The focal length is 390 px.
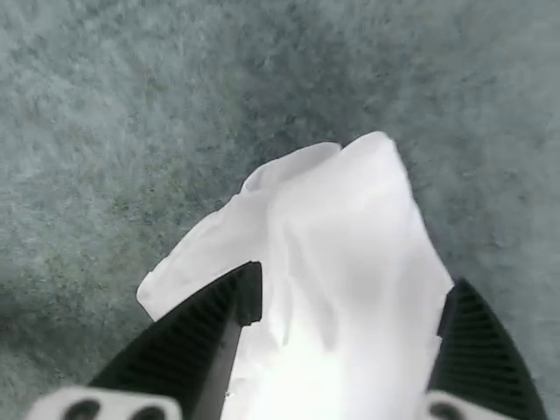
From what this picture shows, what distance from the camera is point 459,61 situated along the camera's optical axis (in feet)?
0.688

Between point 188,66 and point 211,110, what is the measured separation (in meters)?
0.024

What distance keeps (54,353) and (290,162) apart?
0.167m

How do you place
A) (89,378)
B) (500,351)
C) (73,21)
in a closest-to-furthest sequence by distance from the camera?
(500,351) → (73,21) → (89,378)

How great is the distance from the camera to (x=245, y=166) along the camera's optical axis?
0.209 m

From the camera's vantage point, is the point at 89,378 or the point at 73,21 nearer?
the point at 73,21

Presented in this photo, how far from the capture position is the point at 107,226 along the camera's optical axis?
208mm

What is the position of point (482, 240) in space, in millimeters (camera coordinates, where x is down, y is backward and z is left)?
(17, -229, -112)

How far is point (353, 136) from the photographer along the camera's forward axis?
0.211 metres

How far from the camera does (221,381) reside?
0.319 feet

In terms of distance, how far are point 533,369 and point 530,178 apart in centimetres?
12.2

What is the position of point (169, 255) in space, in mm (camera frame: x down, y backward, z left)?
(24, -210, 64)

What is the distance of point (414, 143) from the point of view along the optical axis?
215 millimetres

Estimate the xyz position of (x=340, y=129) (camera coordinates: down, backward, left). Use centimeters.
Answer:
(-4.3, -21.0, -2.7)

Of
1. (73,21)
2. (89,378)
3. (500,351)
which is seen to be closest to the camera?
(500,351)

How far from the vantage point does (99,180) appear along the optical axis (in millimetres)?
204

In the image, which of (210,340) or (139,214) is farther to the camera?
(139,214)

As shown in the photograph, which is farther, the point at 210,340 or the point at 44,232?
the point at 44,232

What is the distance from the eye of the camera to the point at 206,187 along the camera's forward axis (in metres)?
0.209

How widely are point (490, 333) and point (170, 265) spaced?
15.7 cm

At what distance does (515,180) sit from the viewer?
0.225 meters

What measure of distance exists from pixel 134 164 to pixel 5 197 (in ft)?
0.218

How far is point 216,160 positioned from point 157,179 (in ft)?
0.107
